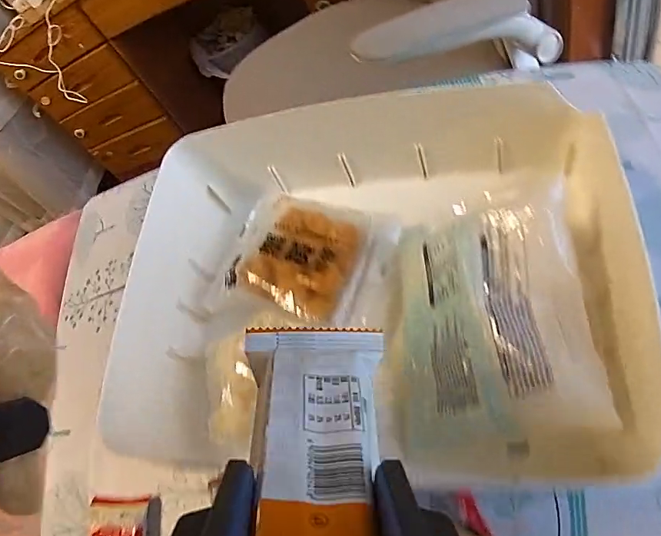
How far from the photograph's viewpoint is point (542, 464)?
20.7 centimetres

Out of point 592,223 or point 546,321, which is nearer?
point 546,321

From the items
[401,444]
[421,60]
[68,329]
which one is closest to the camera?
[401,444]

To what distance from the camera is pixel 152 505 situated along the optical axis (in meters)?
0.310

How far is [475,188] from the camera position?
0.354m

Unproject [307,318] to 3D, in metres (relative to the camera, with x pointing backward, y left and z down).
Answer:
(-0.305, 0.015, 0.033)

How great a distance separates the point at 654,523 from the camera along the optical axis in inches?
8.08

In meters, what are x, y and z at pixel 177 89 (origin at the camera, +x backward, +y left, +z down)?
(-1.345, 0.462, -0.574)

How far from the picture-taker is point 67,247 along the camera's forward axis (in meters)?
0.688

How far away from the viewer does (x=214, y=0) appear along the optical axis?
1.402 m

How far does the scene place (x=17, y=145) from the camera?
121.3cm

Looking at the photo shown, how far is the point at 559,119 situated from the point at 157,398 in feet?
1.134

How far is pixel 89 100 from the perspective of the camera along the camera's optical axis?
46.79 inches

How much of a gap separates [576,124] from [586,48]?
67.0 centimetres

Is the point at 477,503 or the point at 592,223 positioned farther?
the point at 592,223

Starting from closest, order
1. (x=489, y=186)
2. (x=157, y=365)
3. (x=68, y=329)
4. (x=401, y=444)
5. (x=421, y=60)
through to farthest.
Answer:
(x=401, y=444) < (x=157, y=365) < (x=489, y=186) < (x=68, y=329) < (x=421, y=60)

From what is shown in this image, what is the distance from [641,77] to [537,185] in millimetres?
256

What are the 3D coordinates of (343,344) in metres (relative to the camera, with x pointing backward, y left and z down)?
(-0.150, -0.004, 0.025)

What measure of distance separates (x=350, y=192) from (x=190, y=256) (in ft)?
0.460

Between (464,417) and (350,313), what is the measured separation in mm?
104

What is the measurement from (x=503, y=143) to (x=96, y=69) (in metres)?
1.179

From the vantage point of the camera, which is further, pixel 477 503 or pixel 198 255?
pixel 198 255

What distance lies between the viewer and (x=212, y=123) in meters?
1.524
